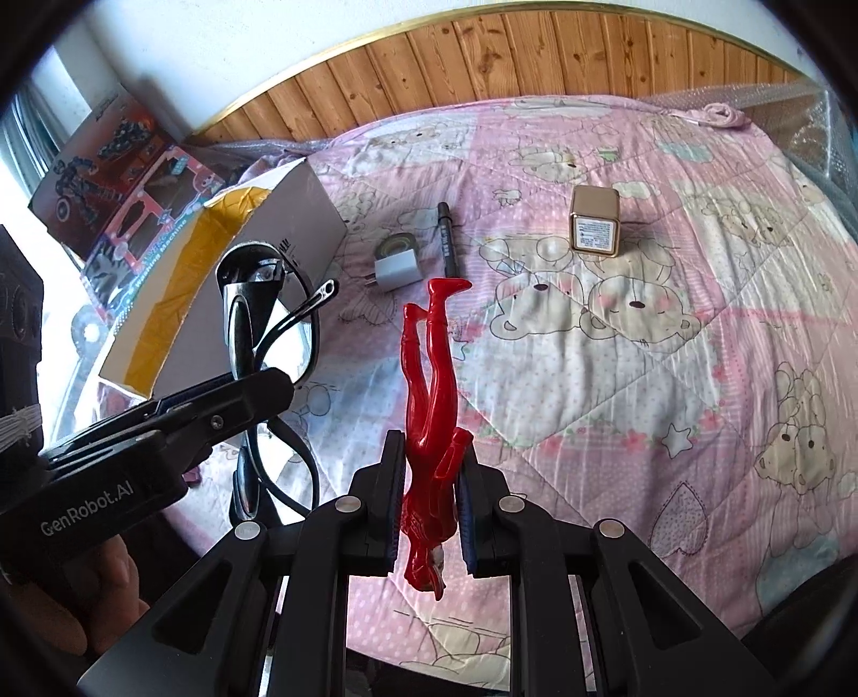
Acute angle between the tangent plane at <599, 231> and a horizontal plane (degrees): 90
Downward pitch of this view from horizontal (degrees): 54
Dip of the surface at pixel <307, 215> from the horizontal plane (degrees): 89
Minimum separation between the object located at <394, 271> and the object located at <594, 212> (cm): 14.4
